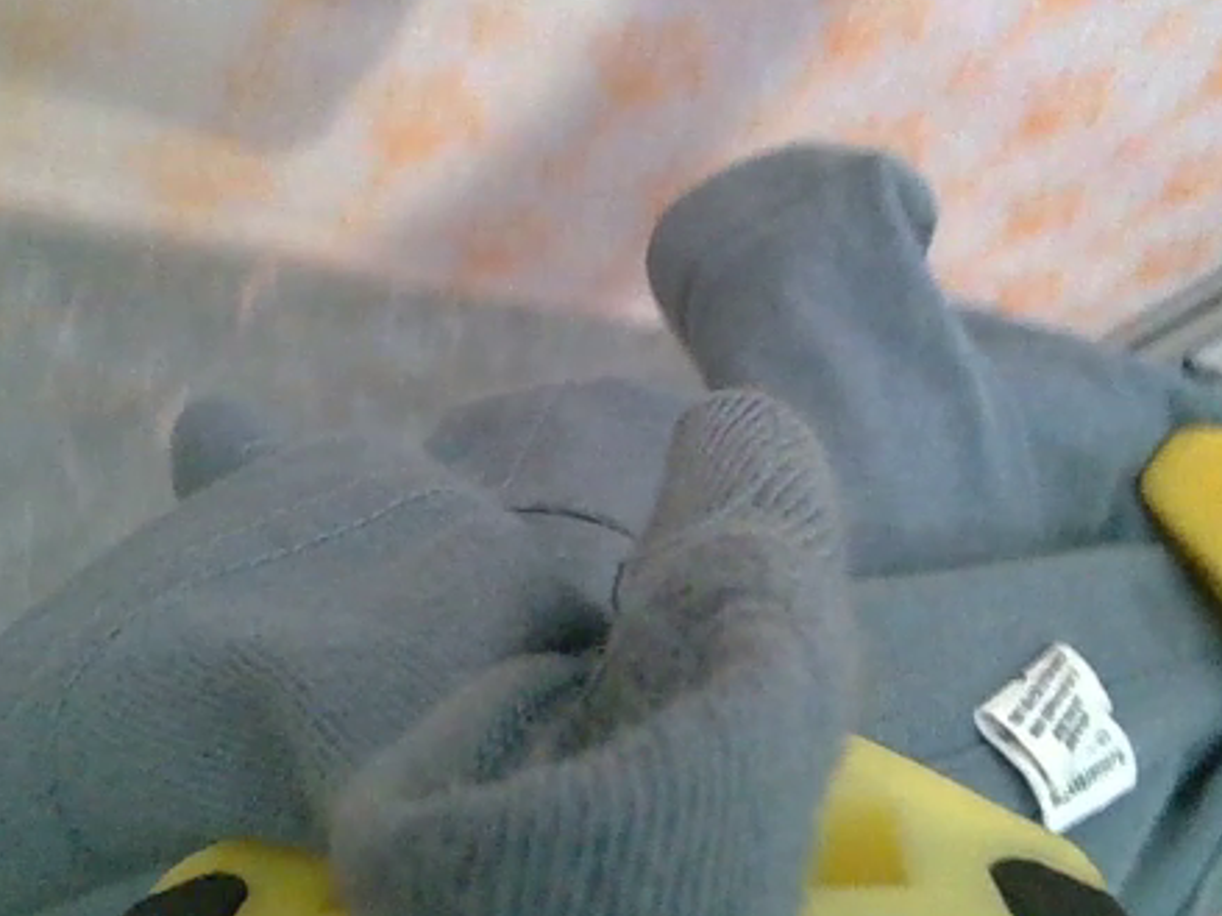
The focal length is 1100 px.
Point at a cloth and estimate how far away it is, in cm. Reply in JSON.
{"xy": [201, 694], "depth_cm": 7.9}
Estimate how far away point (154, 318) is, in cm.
43.7
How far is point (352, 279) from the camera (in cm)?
50.7
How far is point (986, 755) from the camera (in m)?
0.123
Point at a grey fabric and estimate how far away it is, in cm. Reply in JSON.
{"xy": [591, 833], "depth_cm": 5.6}
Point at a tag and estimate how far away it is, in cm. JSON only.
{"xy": [1048, 722], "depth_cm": 13.0}
